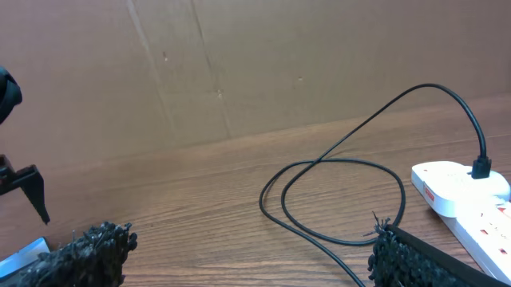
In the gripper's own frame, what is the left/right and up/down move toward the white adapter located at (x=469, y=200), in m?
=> 0.214 m to the right, 0.087 m down
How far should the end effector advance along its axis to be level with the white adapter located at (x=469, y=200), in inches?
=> 5.4 in
